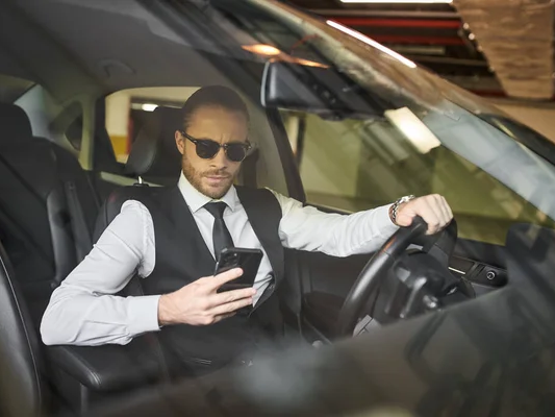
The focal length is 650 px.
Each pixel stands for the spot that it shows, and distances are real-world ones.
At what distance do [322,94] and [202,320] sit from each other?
16.6 inches

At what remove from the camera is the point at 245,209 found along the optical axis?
878mm

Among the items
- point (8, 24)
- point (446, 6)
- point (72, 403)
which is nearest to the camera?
point (72, 403)

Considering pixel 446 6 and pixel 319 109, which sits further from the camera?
pixel 446 6

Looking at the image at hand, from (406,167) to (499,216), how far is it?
190 mm

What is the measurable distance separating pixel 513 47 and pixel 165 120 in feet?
16.9

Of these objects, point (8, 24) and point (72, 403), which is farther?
point (8, 24)

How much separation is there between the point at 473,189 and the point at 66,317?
2.10ft

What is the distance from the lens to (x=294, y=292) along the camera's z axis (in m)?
0.89

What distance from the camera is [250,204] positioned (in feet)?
2.91

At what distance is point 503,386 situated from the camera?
789 millimetres

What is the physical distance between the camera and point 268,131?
93cm

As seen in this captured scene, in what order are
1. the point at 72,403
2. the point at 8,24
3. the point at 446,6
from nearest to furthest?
the point at 72,403
the point at 8,24
the point at 446,6

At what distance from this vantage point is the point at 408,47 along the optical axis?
24.7 feet

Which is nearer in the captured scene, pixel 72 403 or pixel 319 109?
pixel 72 403

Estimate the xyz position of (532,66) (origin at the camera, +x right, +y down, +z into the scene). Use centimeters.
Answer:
(240, -134, 610)

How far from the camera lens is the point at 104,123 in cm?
87

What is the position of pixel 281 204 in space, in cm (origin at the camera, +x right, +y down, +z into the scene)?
(1, -1, 93)

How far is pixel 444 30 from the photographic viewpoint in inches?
260

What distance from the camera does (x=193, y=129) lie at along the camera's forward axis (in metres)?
0.83

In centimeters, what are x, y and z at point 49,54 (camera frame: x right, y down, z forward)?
(-33, -22, 94)

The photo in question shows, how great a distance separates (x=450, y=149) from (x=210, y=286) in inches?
19.6

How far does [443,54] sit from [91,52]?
24.3 feet
